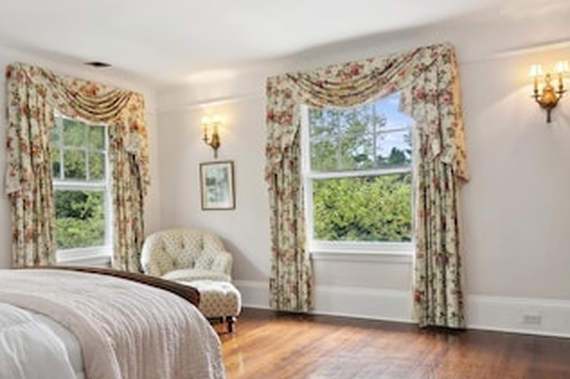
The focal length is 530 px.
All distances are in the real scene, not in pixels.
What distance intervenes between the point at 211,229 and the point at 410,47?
2607 mm

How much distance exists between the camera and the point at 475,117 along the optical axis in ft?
15.6

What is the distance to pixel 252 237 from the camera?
554 cm

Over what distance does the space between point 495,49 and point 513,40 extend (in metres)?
0.13

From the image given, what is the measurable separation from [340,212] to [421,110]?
118 centimetres

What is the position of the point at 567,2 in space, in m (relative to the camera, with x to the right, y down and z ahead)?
(1.97, -1.34, 4.36)

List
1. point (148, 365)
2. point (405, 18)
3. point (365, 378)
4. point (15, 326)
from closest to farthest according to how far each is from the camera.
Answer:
point (15, 326) < point (148, 365) < point (365, 378) < point (405, 18)

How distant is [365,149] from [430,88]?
0.78m

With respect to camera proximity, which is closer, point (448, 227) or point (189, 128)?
point (448, 227)

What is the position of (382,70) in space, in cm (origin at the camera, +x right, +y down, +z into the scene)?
(79, -102, 488)

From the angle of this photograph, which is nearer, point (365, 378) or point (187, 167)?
point (365, 378)

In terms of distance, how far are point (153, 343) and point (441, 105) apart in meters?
3.64

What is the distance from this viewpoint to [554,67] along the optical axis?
4438mm

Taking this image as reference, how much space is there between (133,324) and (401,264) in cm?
367

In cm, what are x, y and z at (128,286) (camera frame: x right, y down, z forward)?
(-60, 37, 194)

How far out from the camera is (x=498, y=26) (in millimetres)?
4647

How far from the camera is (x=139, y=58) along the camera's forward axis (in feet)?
15.6

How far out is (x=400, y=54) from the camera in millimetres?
4857

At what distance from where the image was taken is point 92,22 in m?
3.78

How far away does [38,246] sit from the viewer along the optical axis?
416 centimetres

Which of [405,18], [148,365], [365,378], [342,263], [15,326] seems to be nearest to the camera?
[15,326]

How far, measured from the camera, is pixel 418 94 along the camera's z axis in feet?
15.7

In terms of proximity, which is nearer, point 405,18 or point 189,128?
point 405,18
